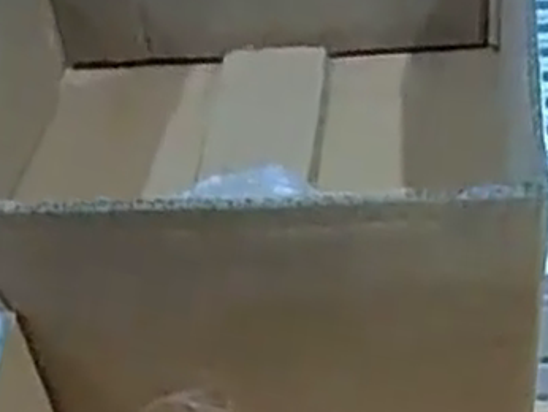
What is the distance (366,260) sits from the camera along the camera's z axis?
1.481ft

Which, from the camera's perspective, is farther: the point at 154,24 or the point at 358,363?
the point at 154,24

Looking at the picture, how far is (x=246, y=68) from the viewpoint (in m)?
0.76

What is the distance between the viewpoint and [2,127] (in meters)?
0.71

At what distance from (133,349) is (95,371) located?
0.075 feet

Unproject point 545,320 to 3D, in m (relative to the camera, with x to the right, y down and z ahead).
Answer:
(0.119, 0.050, 0.497)

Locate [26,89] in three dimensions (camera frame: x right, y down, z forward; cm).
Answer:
(-15.5, -7.3, 72.4)

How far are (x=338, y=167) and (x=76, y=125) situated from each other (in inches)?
7.93

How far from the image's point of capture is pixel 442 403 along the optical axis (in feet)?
1.65

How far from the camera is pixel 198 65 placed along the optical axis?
76.6 centimetres

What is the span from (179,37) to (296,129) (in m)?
0.11

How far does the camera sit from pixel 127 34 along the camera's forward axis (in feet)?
2.45

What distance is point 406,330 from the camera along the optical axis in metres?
0.48

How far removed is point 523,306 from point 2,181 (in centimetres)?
37.2

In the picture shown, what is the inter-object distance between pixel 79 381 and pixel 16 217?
10.2 centimetres

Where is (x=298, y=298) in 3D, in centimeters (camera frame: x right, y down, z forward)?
(1.0, 3.9, 47.9)

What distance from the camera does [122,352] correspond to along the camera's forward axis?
502mm

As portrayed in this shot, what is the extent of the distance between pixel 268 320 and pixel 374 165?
0.21 meters

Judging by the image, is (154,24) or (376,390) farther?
(154,24)

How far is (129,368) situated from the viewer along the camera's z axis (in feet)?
1.68
